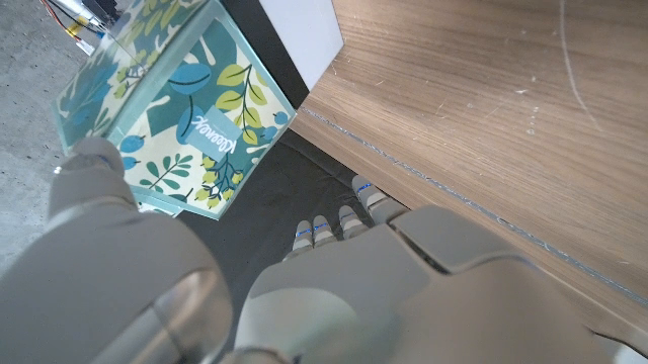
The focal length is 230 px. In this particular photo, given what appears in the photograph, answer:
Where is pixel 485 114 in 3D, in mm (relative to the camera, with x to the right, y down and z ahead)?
(136, -54, 185)

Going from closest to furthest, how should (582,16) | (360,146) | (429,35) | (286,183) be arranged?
(582,16) → (429,35) → (360,146) → (286,183)

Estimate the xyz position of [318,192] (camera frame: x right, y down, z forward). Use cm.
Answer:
(-0.2, 1.6, 75.1)

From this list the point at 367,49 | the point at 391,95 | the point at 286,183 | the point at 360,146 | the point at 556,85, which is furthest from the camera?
the point at 286,183

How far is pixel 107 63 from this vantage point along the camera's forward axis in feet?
0.52

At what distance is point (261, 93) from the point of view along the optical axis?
0.623 ft

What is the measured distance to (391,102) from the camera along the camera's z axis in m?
0.26

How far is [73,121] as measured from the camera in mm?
150

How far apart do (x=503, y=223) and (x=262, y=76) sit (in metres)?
0.36

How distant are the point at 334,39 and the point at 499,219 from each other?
0.31 m

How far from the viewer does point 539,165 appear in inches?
7.51

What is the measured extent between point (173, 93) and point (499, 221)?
40.6cm

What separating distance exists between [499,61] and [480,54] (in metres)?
0.01

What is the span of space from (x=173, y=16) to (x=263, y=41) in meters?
0.06

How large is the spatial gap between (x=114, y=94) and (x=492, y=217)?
1.423 ft

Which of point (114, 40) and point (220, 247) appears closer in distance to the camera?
point (114, 40)

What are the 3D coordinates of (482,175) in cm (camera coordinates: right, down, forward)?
(18.6, -1.2, 25.8)

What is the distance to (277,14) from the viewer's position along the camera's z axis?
173 millimetres

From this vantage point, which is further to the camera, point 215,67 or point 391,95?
point 391,95

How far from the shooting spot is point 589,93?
0.12m

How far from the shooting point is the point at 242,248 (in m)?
0.79

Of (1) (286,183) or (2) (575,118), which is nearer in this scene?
(2) (575,118)

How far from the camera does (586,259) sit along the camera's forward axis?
0.26 metres
